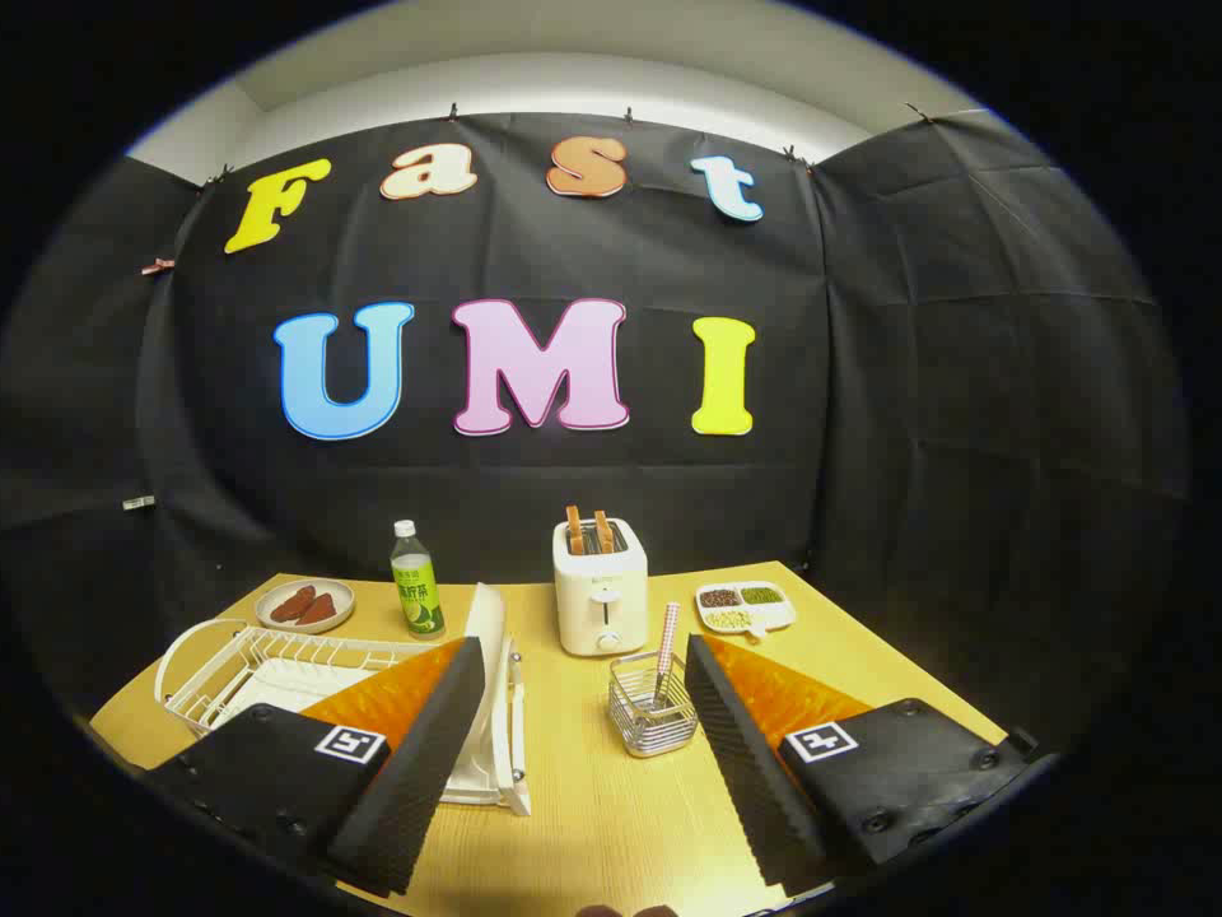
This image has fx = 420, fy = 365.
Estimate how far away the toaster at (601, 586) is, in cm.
52.5
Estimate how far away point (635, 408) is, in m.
0.848
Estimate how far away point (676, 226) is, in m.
0.790
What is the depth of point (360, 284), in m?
0.680
